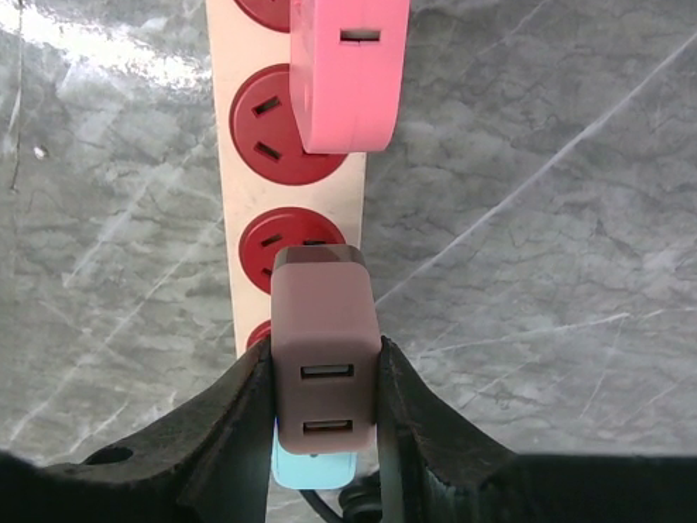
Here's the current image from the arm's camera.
[request] Where along the depth axis is the brown USB plug located at column 325, row 330, counting from the camera?
[A] 40.5 cm
[B] 7.1 cm
[C] 12.7 cm
[D] 22.7 cm
[reply] C
[request] point column 137, row 464 or point column 663, row 102 nearer to camera
[A] point column 663, row 102
[B] point column 137, row 464
[reply] B
[request] In this picture, how far from the camera is point column 140, row 348?
[A] 13.0 cm
[B] 48.7 cm
[C] 6.7 cm
[D] 25.2 cm
[reply] D
[request] Is point column 45, row 183 farther from the camera than point column 560, row 351, or is it the other way around?
[A] point column 45, row 183
[B] point column 560, row 351
[reply] B
[request] does point column 512, row 227 exceed 15 cm in distance from the camera
[A] Yes
[B] No
[reply] A
[request] What depth would a depth sensor at the camera report for point column 195, row 470?
[A] 3.6 cm
[B] 6.9 cm
[C] 25.1 cm
[D] 13.1 cm
[reply] B
[request] Let me check the distance from the brown USB plug located at column 325, row 330 to point column 560, row 351.
[A] 16.6 cm
[B] 23.6 cm
[reply] A
